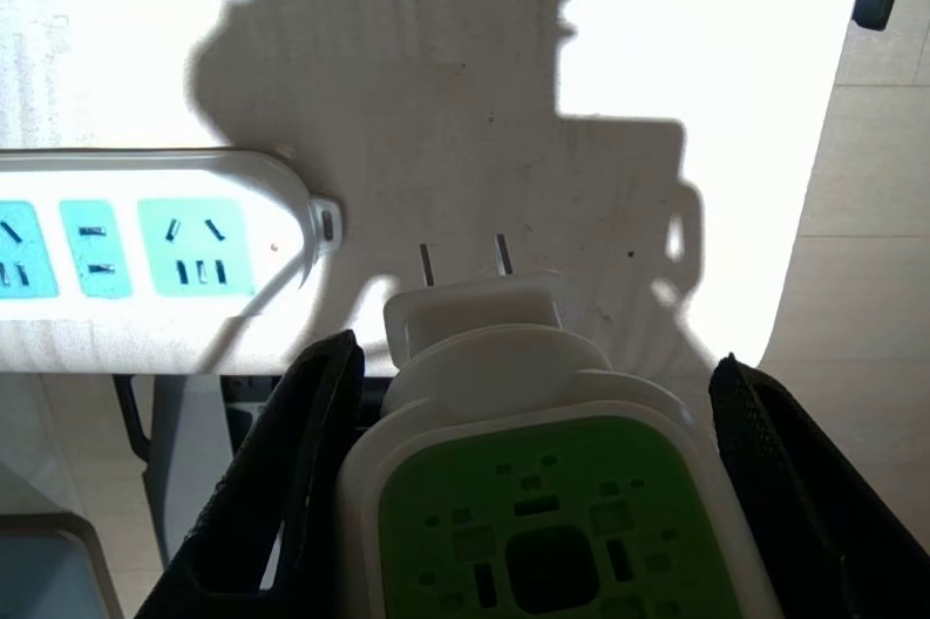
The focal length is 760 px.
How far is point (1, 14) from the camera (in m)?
0.248
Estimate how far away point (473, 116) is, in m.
0.263
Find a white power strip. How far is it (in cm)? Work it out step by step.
Position in the image: (86, 235)
Endpoints: (50, 153), (51, 318)
Span in the image = √((51 - 50)² + (318 - 153)²) = 165 px
Actual span ≈ 6.0 cm
Distance from the camera = focal length × actual span / span in the image = 760 × 6.0 / 165 = 27.6 cm
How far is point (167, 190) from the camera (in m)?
0.260
